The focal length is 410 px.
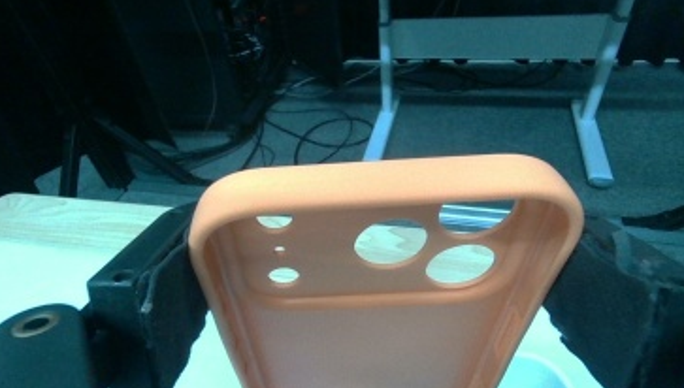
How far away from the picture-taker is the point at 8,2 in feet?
3.578

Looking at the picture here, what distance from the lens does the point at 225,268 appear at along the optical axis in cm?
8.3

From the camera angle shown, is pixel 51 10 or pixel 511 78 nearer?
pixel 51 10

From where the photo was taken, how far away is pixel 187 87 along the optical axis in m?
1.523

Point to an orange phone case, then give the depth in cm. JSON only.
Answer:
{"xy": [375, 315], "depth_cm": 9.3}

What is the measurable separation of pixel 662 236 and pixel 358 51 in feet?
4.515

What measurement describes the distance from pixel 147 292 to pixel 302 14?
5.968ft

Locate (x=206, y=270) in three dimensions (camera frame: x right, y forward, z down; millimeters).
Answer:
(-25, 76, 14)

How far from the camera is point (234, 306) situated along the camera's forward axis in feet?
0.292

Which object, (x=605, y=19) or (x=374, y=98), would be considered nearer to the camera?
(x=605, y=19)

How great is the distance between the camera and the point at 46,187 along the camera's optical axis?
139.0cm

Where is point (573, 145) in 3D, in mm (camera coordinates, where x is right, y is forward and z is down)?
(840, 1502, -174)

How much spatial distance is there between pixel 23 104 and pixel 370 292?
1575 millimetres

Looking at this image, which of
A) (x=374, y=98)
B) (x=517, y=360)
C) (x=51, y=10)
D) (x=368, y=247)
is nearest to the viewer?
(x=517, y=360)

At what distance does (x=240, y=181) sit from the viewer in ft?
0.235

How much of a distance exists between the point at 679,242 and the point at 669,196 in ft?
0.664

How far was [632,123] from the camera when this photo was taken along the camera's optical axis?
156.8cm

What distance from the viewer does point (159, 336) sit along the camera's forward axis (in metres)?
0.067
